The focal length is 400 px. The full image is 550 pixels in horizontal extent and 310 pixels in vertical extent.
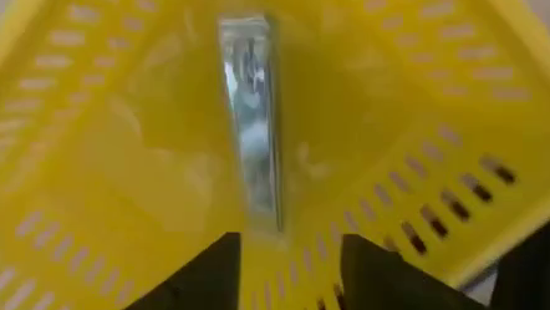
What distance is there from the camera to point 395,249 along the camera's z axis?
0.379 ft

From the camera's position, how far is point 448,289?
0.235ft

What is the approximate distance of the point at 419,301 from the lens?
6.6cm

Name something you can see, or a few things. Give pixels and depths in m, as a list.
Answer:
- silvery packet [253, 115]: 0.121 m
- yellow tray [29, 189]: 0.137 m

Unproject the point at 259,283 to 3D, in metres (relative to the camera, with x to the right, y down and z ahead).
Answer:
(-0.006, 0.050, 0.155)

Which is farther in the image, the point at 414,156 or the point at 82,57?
the point at 414,156

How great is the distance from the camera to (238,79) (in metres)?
0.117

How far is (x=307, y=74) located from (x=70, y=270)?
0.353 feet

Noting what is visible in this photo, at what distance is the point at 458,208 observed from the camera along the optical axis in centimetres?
11.0

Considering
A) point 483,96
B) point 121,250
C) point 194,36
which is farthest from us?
point 121,250

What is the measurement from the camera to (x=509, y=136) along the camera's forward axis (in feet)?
0.346

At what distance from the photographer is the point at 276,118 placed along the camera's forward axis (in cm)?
12.9

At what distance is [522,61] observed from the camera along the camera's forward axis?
0.086 m

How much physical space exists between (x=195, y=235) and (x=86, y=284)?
0.043 meters

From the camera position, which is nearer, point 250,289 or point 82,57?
point 82,57

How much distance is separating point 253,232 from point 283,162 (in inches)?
1.13

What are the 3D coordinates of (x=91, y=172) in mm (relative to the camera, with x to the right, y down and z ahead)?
(-67, 6, 144)
